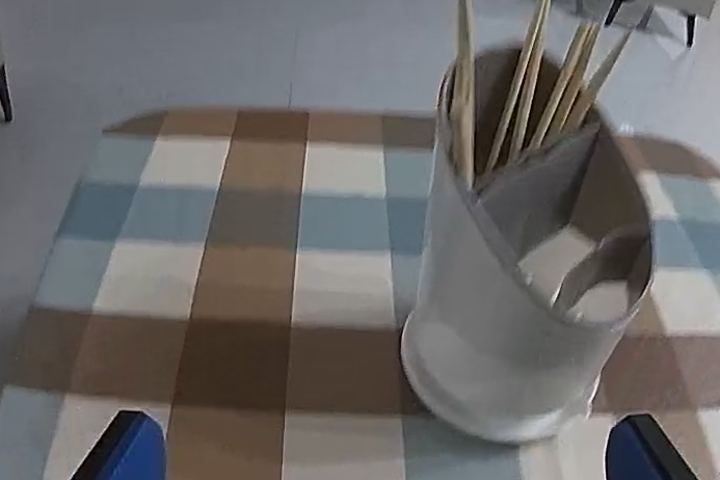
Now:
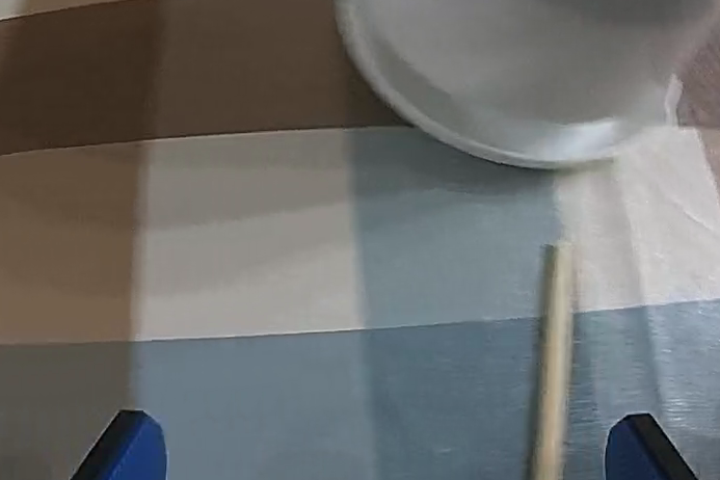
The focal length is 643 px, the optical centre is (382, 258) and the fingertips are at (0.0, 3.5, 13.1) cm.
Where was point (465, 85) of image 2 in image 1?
[468, 396]
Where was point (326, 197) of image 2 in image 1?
[388, 455]
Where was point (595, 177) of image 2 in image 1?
[544, 446]
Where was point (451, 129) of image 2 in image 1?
[459, 419]
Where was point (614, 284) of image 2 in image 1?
out of view
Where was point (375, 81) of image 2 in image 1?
[417, 389]
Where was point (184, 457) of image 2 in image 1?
out of view
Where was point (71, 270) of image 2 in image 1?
out of view
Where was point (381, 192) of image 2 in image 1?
[419, 454]
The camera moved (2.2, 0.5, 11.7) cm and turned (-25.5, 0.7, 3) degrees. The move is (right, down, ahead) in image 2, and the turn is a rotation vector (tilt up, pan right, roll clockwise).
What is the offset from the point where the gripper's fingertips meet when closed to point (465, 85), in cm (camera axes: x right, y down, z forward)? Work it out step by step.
Same point in image 1: (468, 396)
Lens distortion: too large to triangulate
Depth ≈ 18.8 cm
Right of the camera ≈ 2.5 cm
Down from the camera ≈ -5.2 cm
From the fingertips = (right, down, depth) - fingertips = (2.5, -5.2, 18.8) - (0.0, 3.5, 13.1) = (2.5, -8.7, 5.7) cm
Between the fingers? no
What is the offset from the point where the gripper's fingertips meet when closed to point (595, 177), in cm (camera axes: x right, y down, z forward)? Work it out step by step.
Same point in image 1: (544, 446)
Lens distortion: too large to triangulate
Depth ≈ 21.1 cm
Right of the camera ≈ 7.3 cm
Down from the camera ≈ -2.8 cm
From the fingertips = (right, down, depth) - fingertips = (7.3, -2.8, 21.1) - (0.0, 3.5, 13.1) = (7.3, -6.3, 8.0) cm
Between the fingers? no
